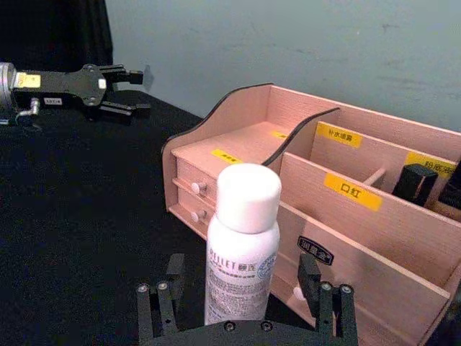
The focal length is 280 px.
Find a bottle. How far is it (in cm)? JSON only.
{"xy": [243, 233], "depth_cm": 15.4}
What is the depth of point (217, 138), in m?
0.357
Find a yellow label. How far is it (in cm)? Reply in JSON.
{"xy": [344, 187], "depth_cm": 24.6}
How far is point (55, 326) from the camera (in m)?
0.224
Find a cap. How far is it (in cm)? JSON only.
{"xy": [248, 187], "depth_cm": 14.7}
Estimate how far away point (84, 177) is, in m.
0.417
